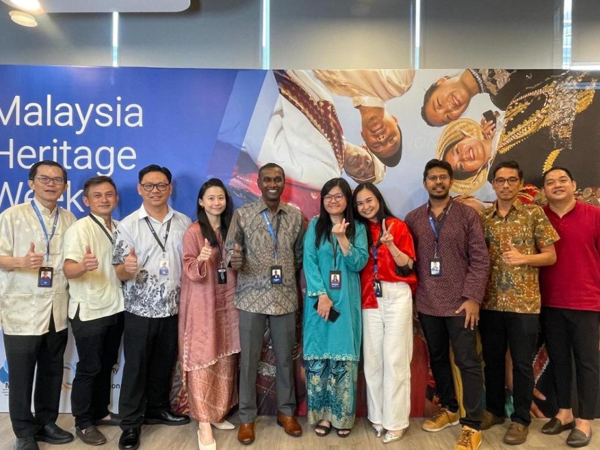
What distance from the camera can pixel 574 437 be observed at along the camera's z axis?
2614mm

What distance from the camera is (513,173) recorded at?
8.70ft

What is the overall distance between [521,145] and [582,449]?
2283 millimetres

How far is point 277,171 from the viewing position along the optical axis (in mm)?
2757

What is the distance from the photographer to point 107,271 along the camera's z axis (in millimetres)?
2800

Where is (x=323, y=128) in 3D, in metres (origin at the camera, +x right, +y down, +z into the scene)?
(0.20, -0.79, 3.18)

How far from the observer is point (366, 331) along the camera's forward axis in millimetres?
2706

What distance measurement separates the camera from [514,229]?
263 cm

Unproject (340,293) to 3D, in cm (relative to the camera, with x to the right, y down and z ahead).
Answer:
(28, 47, 266)

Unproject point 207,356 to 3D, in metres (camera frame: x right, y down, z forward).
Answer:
(-0.64, 0.93, 2.74)

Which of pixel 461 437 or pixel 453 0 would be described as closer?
pixel 461 437

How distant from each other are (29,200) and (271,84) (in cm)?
206

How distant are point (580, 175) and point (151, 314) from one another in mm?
3472

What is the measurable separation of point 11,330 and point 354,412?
238 centimetres

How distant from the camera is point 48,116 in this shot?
328 centimetres

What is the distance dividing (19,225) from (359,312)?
240cm

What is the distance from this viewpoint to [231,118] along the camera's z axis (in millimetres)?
3216

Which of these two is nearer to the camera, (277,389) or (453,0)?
(277,389)

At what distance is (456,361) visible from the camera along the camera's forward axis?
2.63 metres

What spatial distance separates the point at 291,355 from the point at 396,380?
2.47 ft
